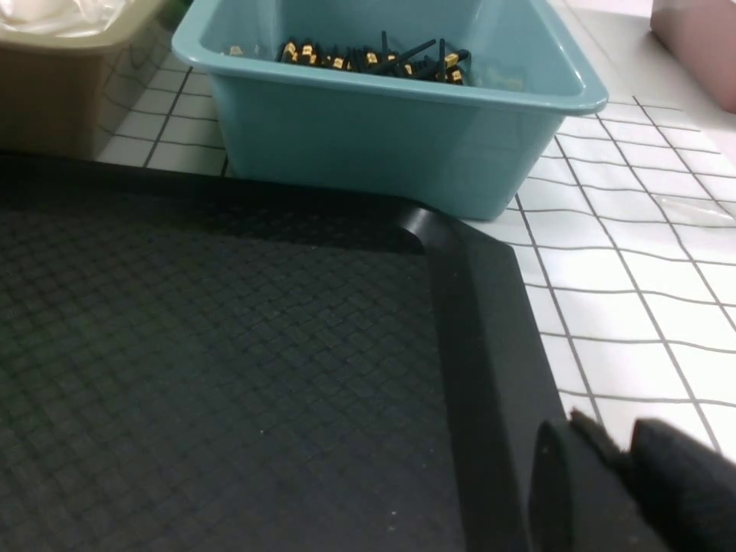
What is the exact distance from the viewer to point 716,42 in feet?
2.21

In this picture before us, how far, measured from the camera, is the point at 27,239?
0.36 m

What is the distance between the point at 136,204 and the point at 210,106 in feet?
0.46

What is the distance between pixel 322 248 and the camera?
38.3 centimetres

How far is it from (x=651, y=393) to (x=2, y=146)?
38.2 cm

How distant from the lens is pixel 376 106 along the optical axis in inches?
14.60

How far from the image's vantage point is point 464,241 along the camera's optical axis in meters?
0.38

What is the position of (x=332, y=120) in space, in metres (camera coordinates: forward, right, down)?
(0.381, -0.020, -0.085)

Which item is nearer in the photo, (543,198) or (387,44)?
(543,198)

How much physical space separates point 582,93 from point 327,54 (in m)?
0.29

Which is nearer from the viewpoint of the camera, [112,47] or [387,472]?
[387,472]

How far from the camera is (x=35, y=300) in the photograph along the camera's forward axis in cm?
32.4

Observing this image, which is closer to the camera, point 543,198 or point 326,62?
point 543,198

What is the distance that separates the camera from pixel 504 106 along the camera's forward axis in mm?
357

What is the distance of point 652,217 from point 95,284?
348 millimetres

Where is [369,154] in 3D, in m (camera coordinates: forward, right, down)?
(0.397, 0.001, -0.069)

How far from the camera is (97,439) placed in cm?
26.6

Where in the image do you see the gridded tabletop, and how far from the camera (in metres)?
(674, 307), 0.388 metres
